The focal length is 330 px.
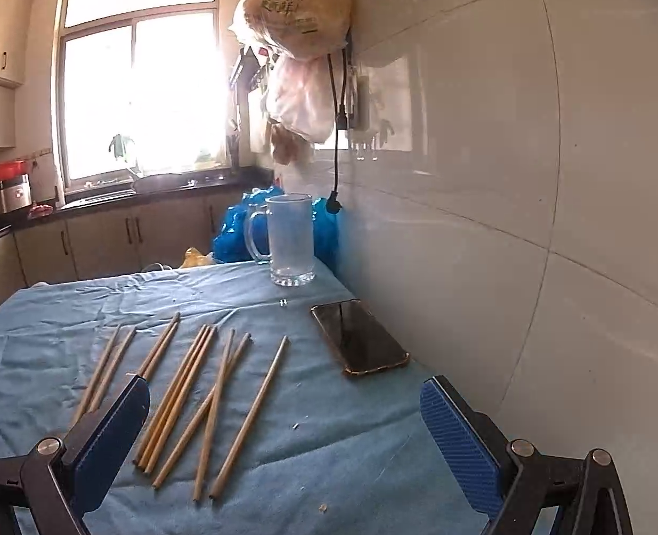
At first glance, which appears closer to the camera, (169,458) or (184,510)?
(184,510)

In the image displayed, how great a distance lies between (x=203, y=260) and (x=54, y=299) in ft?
1.685

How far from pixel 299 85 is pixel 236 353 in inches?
26.52

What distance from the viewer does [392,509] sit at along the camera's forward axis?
0.618 ft

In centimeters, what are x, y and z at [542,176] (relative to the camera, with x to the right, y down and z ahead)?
(23.3, -9.8, 28.7)

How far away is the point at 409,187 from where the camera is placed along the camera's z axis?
0.536 metres

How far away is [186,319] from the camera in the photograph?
1.464 feet

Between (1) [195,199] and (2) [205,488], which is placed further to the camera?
(1) [195,199]

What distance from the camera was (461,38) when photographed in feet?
1.099

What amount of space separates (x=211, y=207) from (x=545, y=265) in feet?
4.802

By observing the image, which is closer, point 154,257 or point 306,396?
point 306,396

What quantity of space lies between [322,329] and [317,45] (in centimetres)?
57.7

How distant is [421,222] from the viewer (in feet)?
1.712

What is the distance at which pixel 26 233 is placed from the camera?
1.133m

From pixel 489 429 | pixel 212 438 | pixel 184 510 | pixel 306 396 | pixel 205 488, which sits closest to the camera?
pixel 489 429

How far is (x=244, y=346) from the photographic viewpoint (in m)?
0.393

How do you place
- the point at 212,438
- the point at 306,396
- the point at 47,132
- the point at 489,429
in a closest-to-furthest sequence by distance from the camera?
the point at 489,429, the point at 212,438, the point at 306,396, the point at 47,132

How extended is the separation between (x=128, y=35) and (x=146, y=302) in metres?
2.195

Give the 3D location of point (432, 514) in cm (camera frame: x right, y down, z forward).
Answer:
(8.4, 17.8, 18.1)

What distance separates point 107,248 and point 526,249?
5.479 ft

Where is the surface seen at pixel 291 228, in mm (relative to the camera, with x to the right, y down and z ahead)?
(-64, -66, 553)

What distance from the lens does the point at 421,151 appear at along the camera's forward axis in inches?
19.15

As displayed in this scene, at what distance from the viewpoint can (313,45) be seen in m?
0.581
